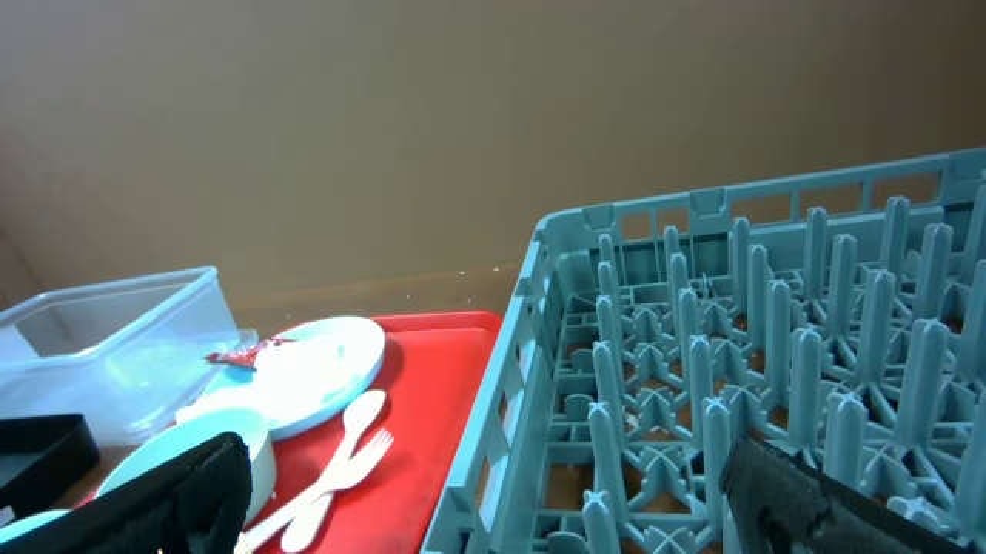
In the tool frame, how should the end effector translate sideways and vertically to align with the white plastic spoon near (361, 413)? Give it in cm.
Left: 10.8 cm; down: 20.8 cm.

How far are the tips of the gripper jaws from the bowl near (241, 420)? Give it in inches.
14.5 in.

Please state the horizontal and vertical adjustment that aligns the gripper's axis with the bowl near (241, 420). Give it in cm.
Left: 19.8 cm; down: 19.8 cm.

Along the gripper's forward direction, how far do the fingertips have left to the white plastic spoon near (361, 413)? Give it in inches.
10.3 in.

